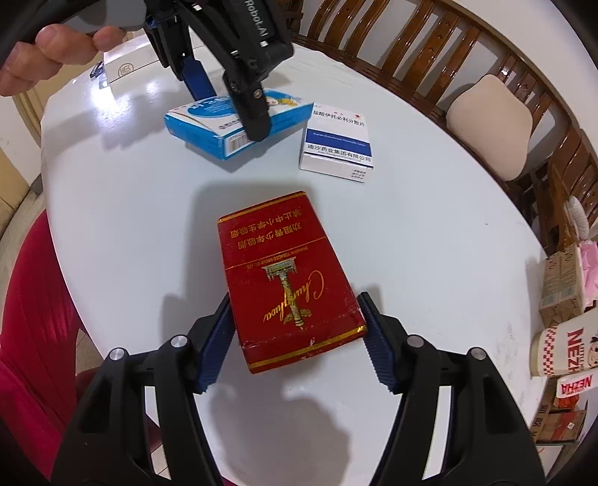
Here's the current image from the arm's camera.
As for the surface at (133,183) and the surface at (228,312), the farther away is the surface at (133,183).
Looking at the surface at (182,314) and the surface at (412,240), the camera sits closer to the surface at (182,314).
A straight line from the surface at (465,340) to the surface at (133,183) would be 31.8 cm long.
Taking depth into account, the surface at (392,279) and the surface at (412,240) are 4.3 cm apart.
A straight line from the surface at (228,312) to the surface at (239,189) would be 10.2 cm long.
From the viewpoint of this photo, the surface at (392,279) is 16.0 cm away.
